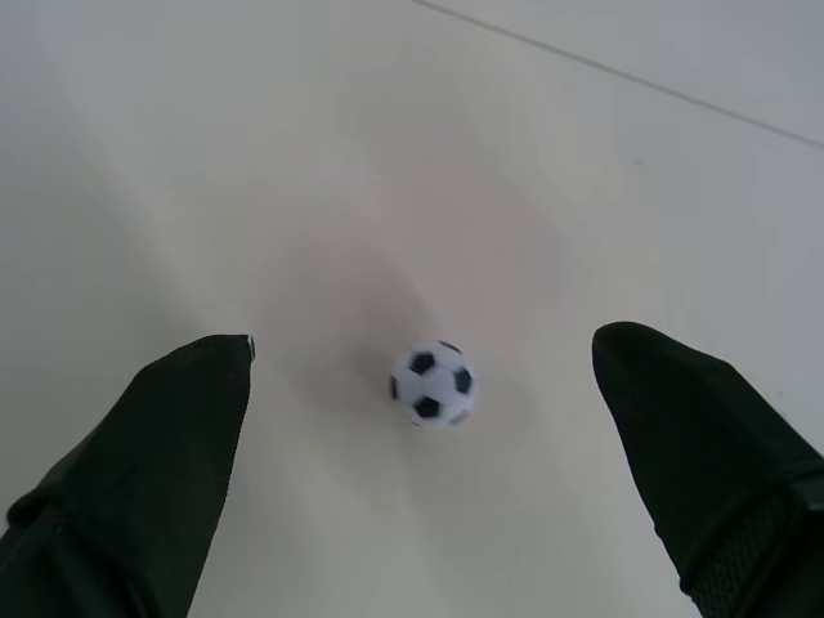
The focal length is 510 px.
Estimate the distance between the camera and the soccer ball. About 121 mm
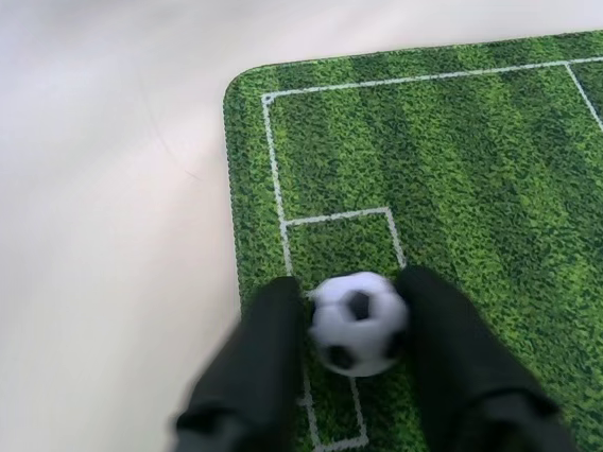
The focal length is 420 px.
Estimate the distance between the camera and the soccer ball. About 84 mm
